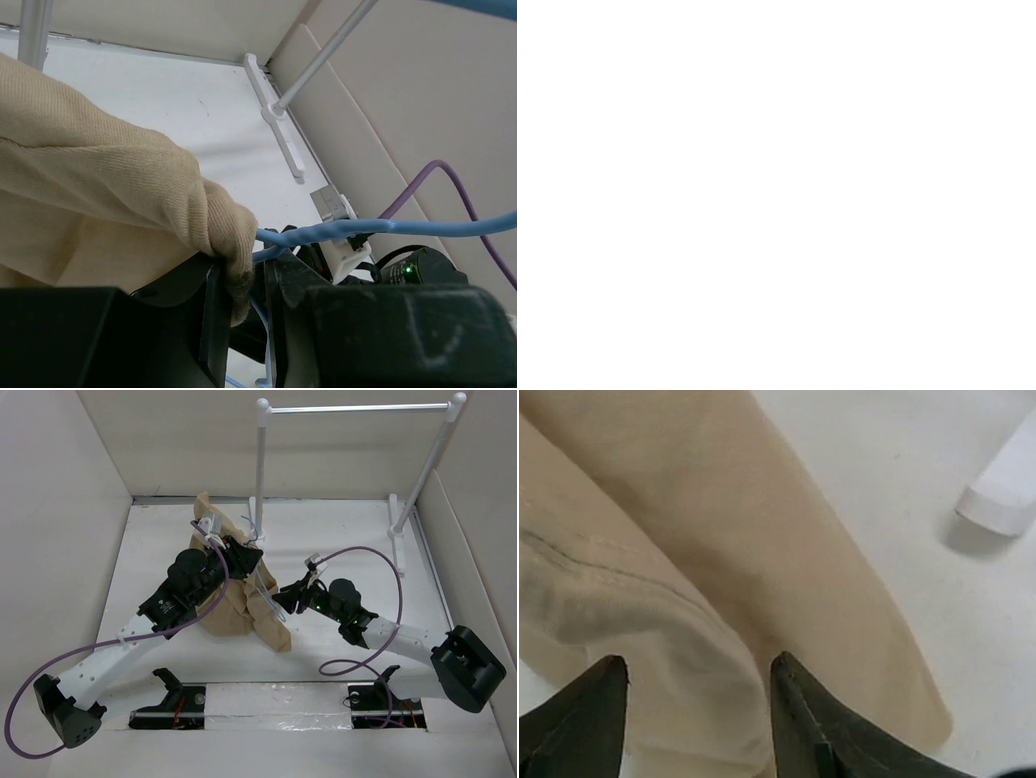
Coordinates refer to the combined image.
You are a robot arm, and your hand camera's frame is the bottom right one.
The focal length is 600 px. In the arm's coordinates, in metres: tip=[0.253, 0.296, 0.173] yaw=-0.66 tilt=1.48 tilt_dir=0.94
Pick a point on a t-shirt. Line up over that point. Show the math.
T-shirt: pixel (611, 452)
Where the gripper would land: (697, 667)
Gap right in the picture ~ -0.005 m
Gap up in the picture ~ 0.042 m
Picture right, in the arm's axes = (cos(yaw), sin(yaw)) = (cos(-0.66), sin(-0.66)) = (0.790, -0.613)
Picture up, in the arm's axes = (-sin(yaw), cos(yaw)) = (0.613, 0.790)
Move = gap right * picture right + gap up * picture up = -0.005 * (0.790, -0.613) + 0.042 * (0.613, 0.790) = (0.022, 0.036) m
New position = tip + move = (0.253, 0.296) + (0.022, 0.036) = (0.275, 0.332) m
Distance to move = sqrt(0.022**2 + 0.036**2) = 0.042 m
Already lined up (within 0.02 m)? 0.042 >= 0.02, so no
